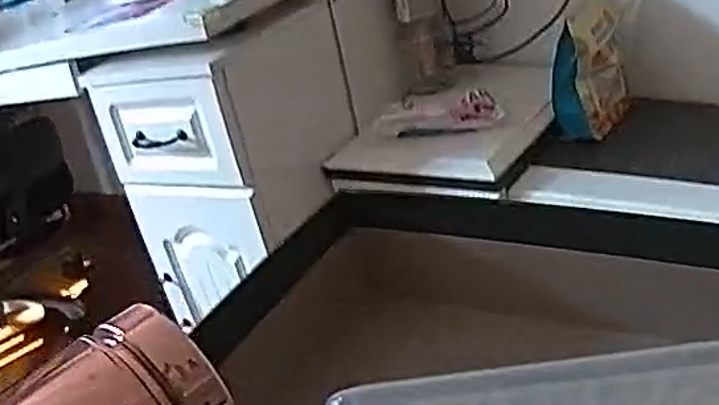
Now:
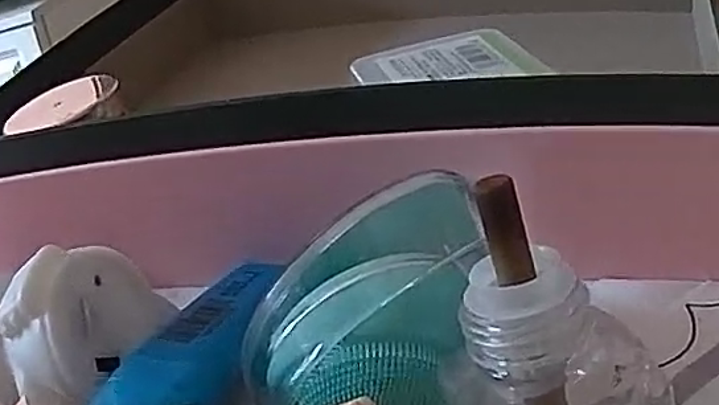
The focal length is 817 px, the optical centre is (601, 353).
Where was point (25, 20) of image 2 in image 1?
[203, 71]
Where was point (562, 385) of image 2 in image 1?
out of view
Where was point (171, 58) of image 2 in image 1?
[306, 348]
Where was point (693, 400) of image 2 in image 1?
out of view
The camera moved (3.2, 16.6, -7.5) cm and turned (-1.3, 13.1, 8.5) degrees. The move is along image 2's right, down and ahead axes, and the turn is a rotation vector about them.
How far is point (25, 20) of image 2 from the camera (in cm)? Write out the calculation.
In image 1: (203, 71)
Lens distortion: too large to triangulate
Depth: about 83.2 cm
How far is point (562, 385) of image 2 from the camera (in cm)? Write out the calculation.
In image 1: out of view, so can't triangulate
Depth: about 14.8 cm
